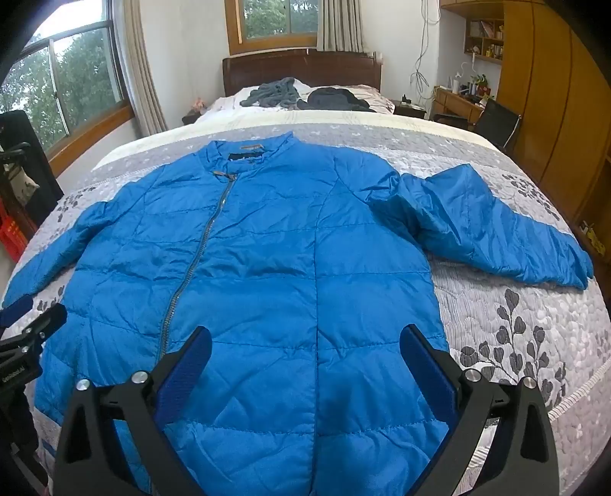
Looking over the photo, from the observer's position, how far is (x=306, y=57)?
5.939ft

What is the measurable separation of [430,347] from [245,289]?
0.486ft

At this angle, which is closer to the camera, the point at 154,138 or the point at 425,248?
the point at 425,248

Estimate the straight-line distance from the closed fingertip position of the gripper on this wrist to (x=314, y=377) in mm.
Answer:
46

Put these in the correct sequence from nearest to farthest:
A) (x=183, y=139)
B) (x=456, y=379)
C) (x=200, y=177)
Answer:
(x=456, y=379)
(x=200, y=177)
(x=183, y=139)

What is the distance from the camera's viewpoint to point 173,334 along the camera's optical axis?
0.16 metres

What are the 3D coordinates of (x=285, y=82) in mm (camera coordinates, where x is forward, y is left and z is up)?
(1802, 196, 1723)

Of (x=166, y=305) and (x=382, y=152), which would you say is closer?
(x=166, y=305)

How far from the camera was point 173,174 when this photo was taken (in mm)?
341

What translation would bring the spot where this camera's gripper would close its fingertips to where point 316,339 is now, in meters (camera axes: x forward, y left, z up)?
(0.032, -0.007, -0.021)

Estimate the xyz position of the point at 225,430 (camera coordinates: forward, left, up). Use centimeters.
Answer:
(11.8, 5.4, -11.4)

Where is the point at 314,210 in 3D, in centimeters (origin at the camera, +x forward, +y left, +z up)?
(25.3, -1.0, 5.3)

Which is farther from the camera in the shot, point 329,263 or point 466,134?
point 466,134

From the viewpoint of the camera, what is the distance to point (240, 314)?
0.17m

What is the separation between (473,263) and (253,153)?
0.37 meters

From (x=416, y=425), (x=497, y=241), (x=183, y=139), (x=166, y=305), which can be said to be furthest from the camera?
(x=183, y=139)

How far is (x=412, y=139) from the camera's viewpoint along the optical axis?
44.0 centimetres

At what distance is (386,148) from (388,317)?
0.36 m

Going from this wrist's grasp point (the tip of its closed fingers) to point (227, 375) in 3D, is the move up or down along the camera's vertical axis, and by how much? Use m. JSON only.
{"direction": "down", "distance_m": 0.044}

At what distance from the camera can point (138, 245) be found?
8.97 inches

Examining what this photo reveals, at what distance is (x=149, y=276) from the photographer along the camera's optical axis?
201 millimetres

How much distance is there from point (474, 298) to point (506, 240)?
0.11 metres

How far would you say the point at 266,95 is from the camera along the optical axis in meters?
1.73

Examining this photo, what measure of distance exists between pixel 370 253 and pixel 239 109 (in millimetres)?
2097

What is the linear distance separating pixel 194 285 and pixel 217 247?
4.7cm

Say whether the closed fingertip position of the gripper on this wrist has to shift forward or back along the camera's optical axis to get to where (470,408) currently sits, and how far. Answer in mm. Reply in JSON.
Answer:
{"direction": "back", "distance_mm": 82}

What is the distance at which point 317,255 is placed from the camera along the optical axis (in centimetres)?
21.2
